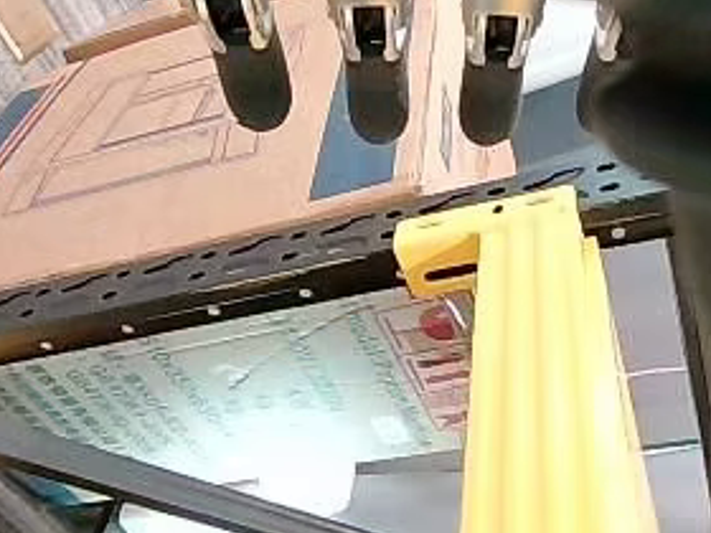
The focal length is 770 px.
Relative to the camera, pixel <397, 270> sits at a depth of forty-two centimetres.
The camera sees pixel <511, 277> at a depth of thirty-five centimetres.
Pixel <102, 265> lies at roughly sixty-five centimetres from the camera.
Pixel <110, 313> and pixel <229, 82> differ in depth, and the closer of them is pixel <229, 82>.
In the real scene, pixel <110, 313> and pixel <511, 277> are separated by twenty-four centimetres, point to point.
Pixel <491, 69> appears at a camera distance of sixteen centimetres.
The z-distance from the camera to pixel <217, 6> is fourteen centimetres.
